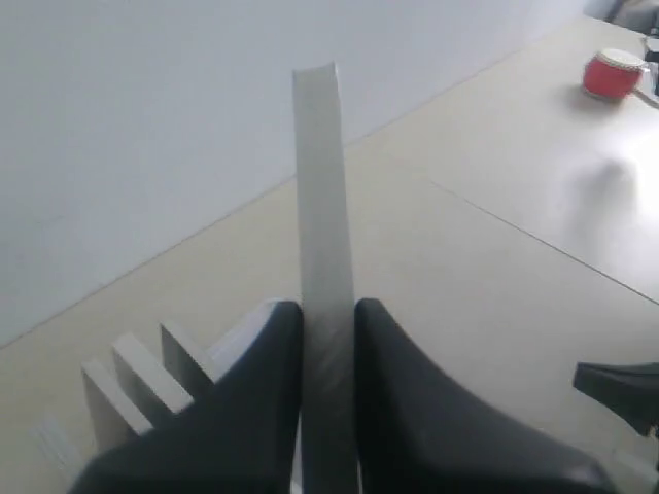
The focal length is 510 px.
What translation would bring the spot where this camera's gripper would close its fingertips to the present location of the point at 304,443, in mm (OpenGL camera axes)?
(-6, -13, 14)

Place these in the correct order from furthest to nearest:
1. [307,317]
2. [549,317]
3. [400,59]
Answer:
[400,59], [549,317], [307,317]

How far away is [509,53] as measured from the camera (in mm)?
1467

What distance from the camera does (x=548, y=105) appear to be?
126.9cm

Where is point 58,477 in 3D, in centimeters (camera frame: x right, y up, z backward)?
(-27.9, -26.2, -52.9)

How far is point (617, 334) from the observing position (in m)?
0.743

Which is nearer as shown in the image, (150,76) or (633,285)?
(150,76)

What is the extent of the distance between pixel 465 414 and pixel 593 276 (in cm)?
86.6

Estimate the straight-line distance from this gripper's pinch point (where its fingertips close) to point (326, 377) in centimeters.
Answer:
1.3

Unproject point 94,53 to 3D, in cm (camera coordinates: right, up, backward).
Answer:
(-24.7, 18.1, -54.1)

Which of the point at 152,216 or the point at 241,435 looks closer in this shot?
the point at 241,435

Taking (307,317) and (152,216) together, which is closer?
(307,317)

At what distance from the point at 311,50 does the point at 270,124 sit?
13.4cm

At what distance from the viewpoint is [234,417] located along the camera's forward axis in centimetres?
6.7

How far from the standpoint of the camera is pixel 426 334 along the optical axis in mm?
710

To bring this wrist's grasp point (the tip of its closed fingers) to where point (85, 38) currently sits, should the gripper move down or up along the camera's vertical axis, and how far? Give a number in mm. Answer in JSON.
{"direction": "up", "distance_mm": 222}

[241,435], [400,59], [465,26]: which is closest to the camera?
[241,435]

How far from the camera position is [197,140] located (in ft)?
2.368

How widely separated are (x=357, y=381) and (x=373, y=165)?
0.916 m

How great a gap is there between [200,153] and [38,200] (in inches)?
8.98

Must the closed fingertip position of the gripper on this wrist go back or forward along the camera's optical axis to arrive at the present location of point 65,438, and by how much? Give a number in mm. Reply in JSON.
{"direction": "forward", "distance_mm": 238}

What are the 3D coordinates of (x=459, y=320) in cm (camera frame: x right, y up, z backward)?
(19.1, -14.0, -73.4)

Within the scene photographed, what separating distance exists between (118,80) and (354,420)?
1.872 ft

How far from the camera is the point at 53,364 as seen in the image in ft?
2.043

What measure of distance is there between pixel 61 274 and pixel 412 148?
2.290ft

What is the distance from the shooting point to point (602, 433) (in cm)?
62.6

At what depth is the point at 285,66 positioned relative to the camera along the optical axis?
78.9 cm
